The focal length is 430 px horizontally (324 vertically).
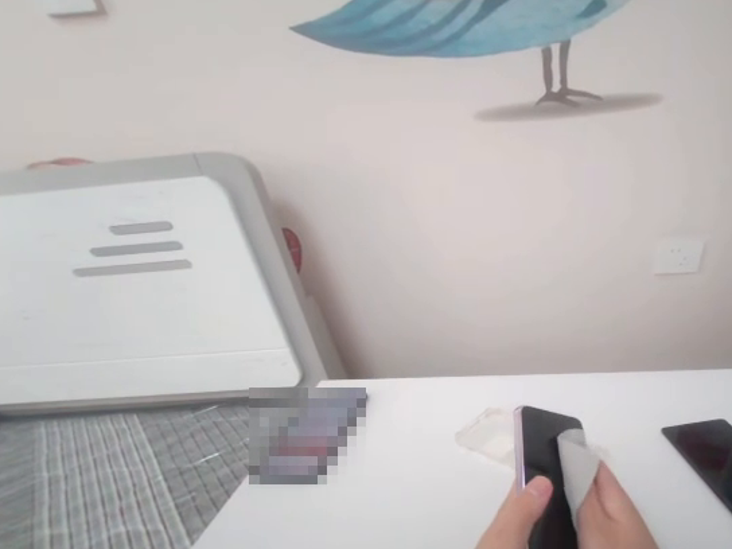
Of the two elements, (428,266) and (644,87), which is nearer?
(644,87)

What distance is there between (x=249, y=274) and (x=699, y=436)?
0.722m

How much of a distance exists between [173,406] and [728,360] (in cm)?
125.7

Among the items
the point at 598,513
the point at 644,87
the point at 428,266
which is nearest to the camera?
the point at 598,513

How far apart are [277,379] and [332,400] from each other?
33.1 cm

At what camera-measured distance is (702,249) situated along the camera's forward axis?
745mm

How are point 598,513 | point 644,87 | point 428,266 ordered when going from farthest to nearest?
point 428,266
point 644,87
point 598,513

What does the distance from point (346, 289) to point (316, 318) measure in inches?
4.89

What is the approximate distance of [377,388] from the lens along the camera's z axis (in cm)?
60.0

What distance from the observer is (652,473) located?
0.320 metres

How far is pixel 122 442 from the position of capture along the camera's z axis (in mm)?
880

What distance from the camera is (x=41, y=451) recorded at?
3.023 feet

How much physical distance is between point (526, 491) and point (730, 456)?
253 millimetres

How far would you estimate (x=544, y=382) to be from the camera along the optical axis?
0.512m

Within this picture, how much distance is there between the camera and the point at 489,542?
0.220 meters

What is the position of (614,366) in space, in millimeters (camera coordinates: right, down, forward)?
(594, 294, 906)

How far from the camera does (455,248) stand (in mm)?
892

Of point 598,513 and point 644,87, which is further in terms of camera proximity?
point 644,87

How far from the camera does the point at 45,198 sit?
92.0cm

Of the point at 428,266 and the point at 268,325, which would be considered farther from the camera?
the point at 428,266

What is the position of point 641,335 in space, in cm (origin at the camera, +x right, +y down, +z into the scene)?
(63.5, 18.3, 86.8)

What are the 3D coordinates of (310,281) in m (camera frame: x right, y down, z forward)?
(-0.112, 0.024, 0.976)

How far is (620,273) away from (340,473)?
74.0cm
